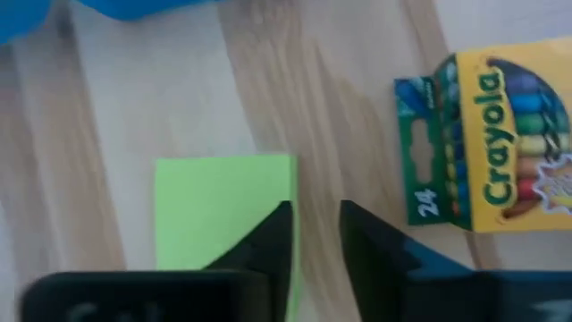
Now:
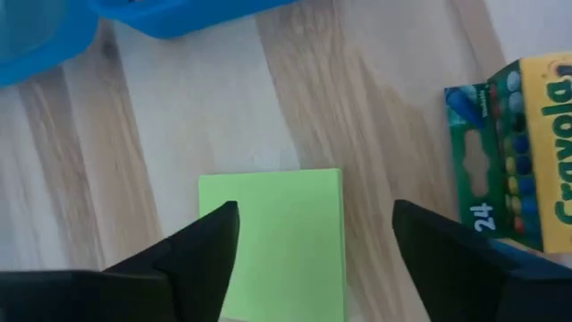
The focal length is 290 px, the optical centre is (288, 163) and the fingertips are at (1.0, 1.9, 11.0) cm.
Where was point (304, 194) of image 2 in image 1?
[258, 179]
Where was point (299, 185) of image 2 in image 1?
[254, 170]
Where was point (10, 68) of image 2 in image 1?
out of view
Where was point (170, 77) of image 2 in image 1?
[128, 60]
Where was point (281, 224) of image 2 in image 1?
[234, 209]
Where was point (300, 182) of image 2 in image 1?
[255, 167]
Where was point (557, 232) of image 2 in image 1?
[484, 212]
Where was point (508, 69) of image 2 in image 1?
[447, 61]
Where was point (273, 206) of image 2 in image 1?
[227, 191]
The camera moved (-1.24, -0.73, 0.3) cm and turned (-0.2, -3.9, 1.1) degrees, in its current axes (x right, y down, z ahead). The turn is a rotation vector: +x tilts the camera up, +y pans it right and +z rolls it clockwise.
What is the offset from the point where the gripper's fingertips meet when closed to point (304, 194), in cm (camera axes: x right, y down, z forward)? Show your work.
Same point in image 1: (258, 179)
Lens distortion: small
Without the rotation = (258, 179) rotated by (0.2, 3.9, -1.1) degrees = (278, 178)
Parallax in x = 278 - 304 = -26 px
Pixels from centre = 278 - 288 = -10 px
Depth = (focal length * move right - pixels from centre * move ahead) / parallax = (290 * (-1.24) - (-10) * 0.3) / (-26) = (-359.6 - (-3)) / (-26) = -356.6 / (-26) = 13.7 cm
Right of the camera = (x - centre x) * depth / focal length = (304 - 288) * 13.7 / 290 = 0.8 cm
Down from the camera = (y - centre y) * depth / focal length = (194 - 163) * 13.7 / 290 = 1.5 cm
Offset = (right, down, depth) - fingertips = (0.8, 1.5, 13.7) - (1.0, 1.9, 11.0) = (-0.2, -0.4, 2.7) cm
If I closed now, would that point be between the fingertips? no
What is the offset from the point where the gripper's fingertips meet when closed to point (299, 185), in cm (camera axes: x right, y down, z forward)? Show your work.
Same point in image 1: (254, 170)
Lens distortion: small
Without the rotation = (254, 170) rotated by (0.2, 3.9, -1.1) degrees = (274, 169)
Parallax in x = 274 - 299 = -25 px
Pixels from centre = 274 - 288 = -14 px
Depth = (focal length * move right - pixels from centre * move ahead) / parallax = (290 * (-1.24) - (-14) * 0.3) / (-25) = (-359.6 - (-4.2)) / (-25) = -355.4 / (-25) = 14.2 cm
Right of the camera = (x - centre x) * depth / focal length = (299 - 288) * 14.2 / 290 = 0.5 cm
Down from the camera = (y - centre y) * depth / focal length = (185 - 163) * 14.2 / 290 = 1.1 cm
Offset = (right, down, depth) - fingertips = (0.5, 1.1, 14.2) - (1.0, 1.9, 11.0) = (-0.5, -0.8, 3.2) cm
If I closed now, would that point be between the fingertips? no
